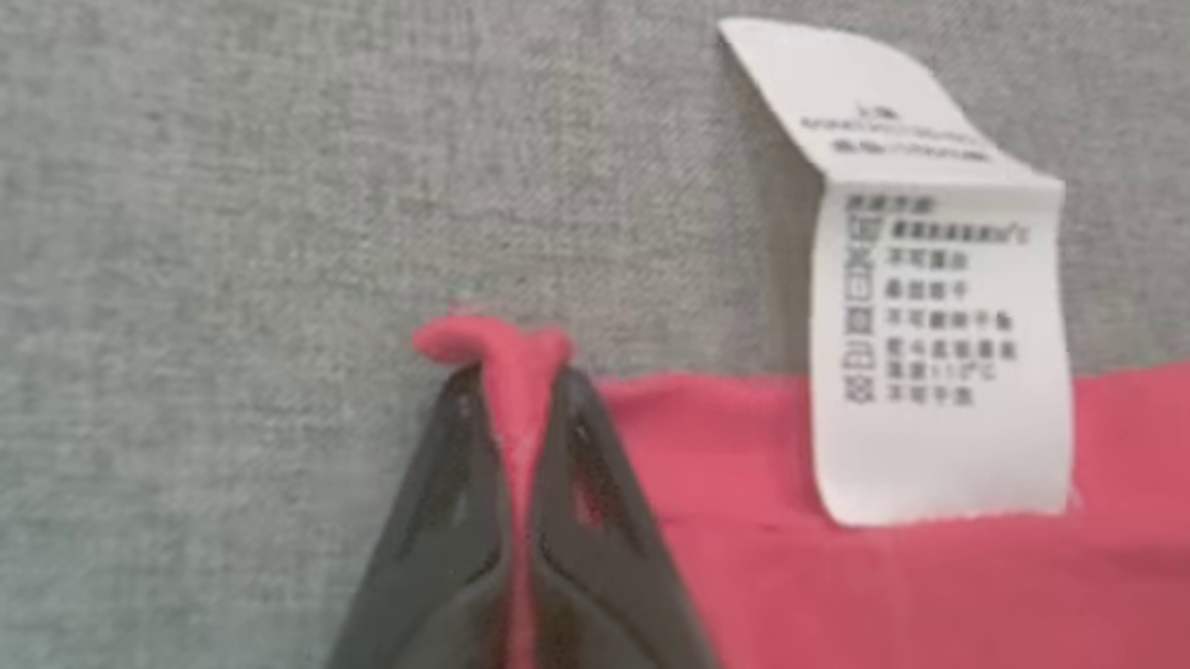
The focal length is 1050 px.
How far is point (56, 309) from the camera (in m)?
0.089
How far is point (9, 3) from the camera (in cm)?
9.6
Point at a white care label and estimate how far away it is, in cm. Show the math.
Position in the image: (940, 337)
Edge pixels: (812, 282), (1056, 230)
Span in pixels = √((1056 - 812)² + (282 - 230)²) = 249 px
Real span ≈ 2.5 cm
Depth = focal length · real span / span in pixels = 1050 · 2.5 / 249 = 10.5 cm
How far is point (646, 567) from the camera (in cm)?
7.9
